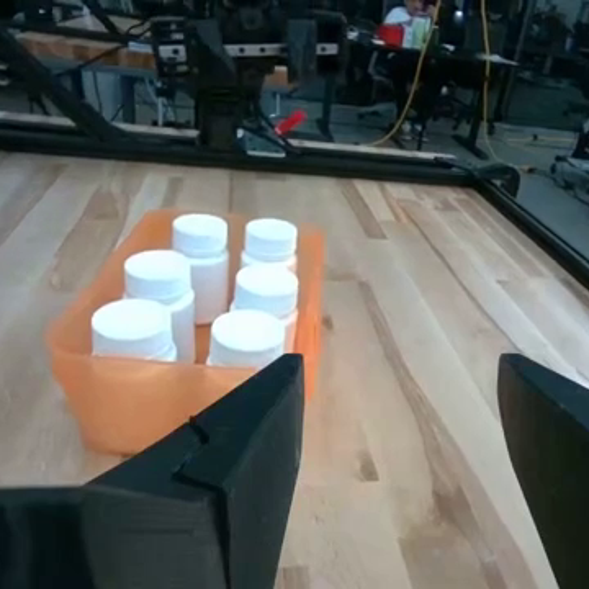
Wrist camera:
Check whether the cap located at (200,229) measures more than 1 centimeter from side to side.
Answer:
Yes
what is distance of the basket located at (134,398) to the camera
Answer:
The depth is 23.8 centimeters.
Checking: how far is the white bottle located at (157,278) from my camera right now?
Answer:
Close to 28.3 centimeters.
